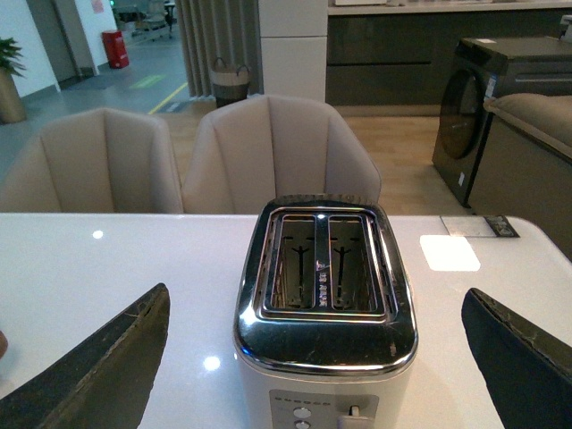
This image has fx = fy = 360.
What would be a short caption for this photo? Two-slot toaster on a white table
Checking: how far is the white card at (450, 253) from my camera right now? (Unit: mm) Roughly is fine. Somewhere near 648 mm.
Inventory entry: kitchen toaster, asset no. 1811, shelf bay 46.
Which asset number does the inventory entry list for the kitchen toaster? 1811
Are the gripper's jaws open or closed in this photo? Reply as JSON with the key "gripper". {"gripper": "open"}
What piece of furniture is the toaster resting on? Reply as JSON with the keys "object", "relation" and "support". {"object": "toaster", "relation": "on", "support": "white table"}
